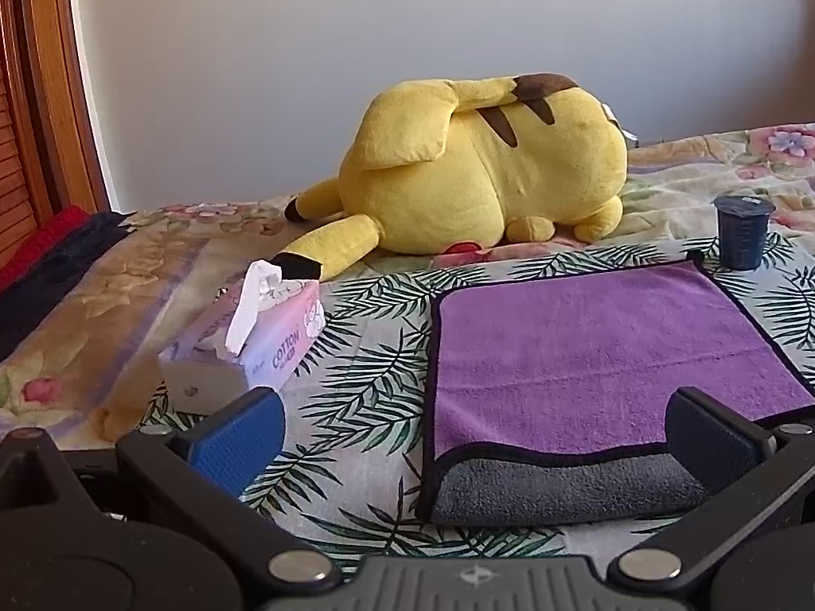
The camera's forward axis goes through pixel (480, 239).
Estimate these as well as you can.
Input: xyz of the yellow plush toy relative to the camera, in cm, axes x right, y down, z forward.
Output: 0.4, -10.2, 72.8
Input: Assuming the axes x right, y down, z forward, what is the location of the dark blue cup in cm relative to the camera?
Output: 26.8, -2.6, 56.3
